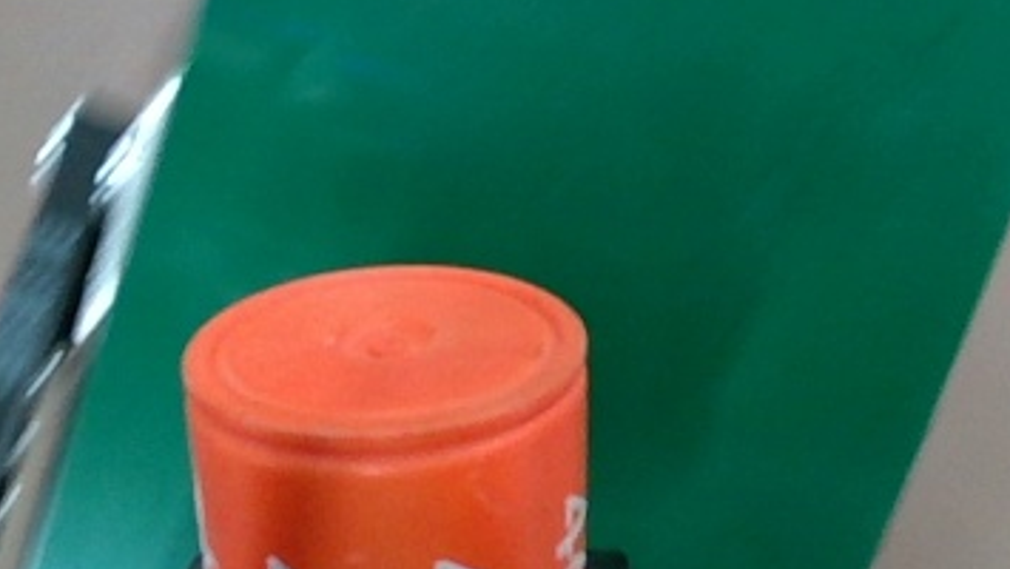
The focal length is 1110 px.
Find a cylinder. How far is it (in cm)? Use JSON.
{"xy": [388, 416], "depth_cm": 11.0}
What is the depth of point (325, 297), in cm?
13.8
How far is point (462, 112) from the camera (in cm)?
19.3
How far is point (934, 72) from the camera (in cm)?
19.0
